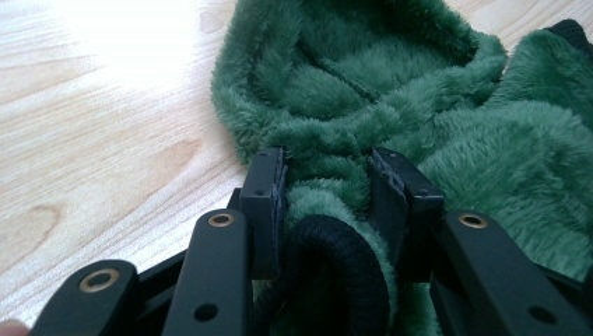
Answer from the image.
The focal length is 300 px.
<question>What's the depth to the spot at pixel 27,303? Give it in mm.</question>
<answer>88 millimeters</answer>
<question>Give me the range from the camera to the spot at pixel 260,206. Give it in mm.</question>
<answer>73 millimeters</answer>
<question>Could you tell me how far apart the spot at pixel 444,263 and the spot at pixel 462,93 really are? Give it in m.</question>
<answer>0.085 meters</answer>
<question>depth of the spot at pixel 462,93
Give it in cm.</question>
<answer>12.6 centimeters</answer>
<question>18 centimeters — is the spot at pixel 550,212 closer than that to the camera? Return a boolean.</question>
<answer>true</answer>
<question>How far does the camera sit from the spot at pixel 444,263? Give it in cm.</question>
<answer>6.9 centimeters</answer>
